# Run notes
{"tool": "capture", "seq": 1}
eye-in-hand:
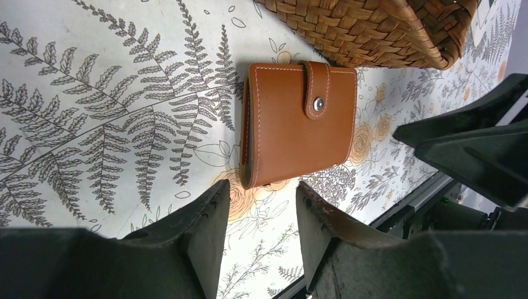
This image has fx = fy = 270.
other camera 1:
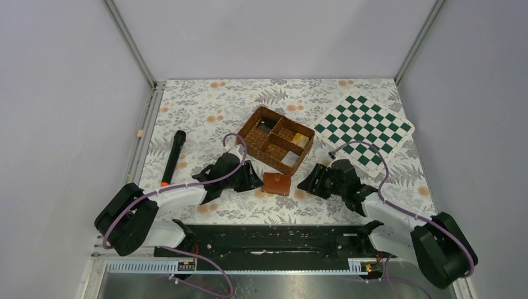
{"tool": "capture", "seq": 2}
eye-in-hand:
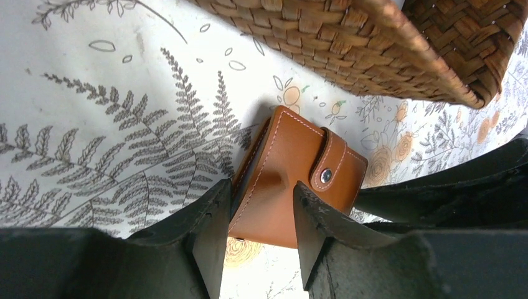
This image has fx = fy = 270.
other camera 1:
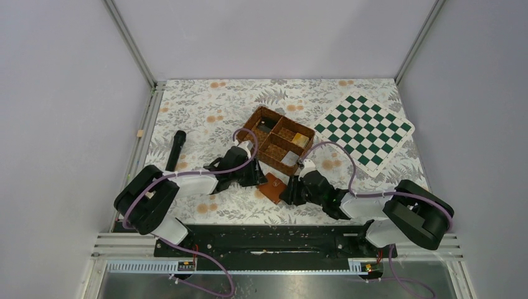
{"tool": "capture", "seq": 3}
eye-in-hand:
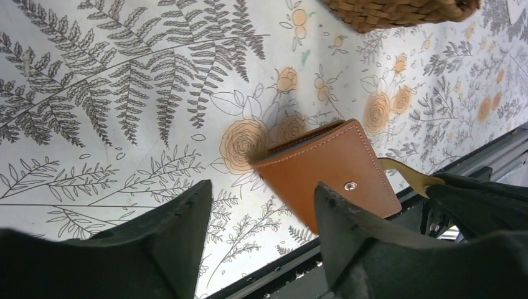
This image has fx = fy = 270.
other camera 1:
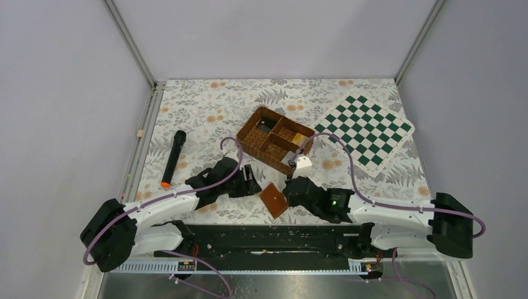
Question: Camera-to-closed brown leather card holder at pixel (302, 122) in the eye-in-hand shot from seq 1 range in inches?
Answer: 7.2

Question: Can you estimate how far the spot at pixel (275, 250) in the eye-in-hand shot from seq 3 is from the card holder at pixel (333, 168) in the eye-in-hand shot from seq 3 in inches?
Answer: 4.0

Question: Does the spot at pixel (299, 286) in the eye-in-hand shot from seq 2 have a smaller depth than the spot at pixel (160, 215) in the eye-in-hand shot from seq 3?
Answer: no

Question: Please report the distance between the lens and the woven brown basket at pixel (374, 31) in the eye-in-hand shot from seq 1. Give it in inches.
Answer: 5.6

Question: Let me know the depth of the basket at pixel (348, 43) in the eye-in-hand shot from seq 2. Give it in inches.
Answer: 4.1

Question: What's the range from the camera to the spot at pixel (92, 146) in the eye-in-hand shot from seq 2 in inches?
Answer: 4.3

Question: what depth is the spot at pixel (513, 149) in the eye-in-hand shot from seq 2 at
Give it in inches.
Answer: 6.5

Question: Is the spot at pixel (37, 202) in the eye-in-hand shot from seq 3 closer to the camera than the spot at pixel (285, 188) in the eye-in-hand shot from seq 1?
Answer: yes

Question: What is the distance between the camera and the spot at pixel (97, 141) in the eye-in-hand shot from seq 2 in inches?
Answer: 4.3

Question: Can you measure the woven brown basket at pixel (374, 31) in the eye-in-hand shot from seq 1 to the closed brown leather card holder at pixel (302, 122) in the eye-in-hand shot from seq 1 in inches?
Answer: 2.7

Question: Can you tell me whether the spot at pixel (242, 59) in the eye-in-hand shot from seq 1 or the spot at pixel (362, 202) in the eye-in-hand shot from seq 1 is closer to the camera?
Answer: spot at pixel (242, 59) in the eye-in-hand shot from seq 1

